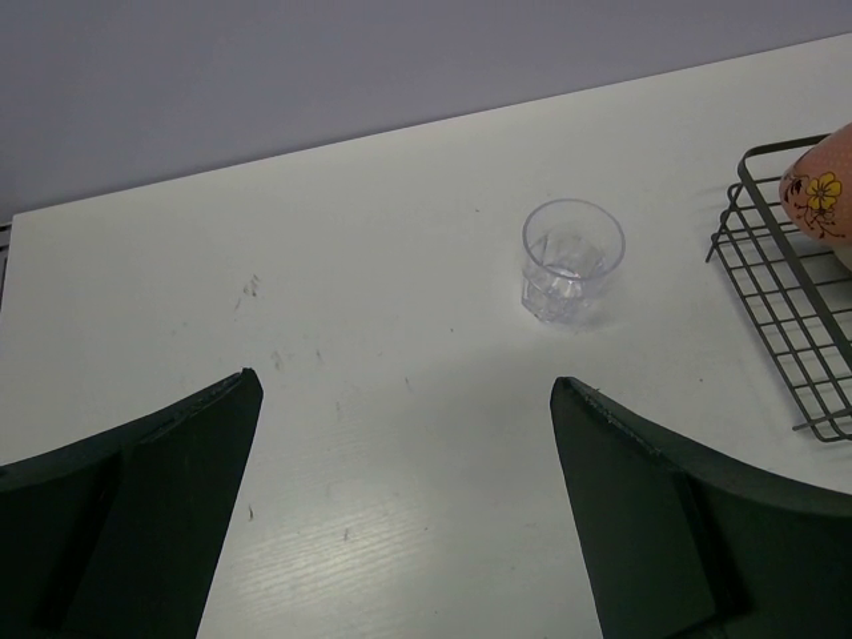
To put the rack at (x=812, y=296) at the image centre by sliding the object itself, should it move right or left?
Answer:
left
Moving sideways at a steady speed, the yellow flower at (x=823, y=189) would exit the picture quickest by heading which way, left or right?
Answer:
right
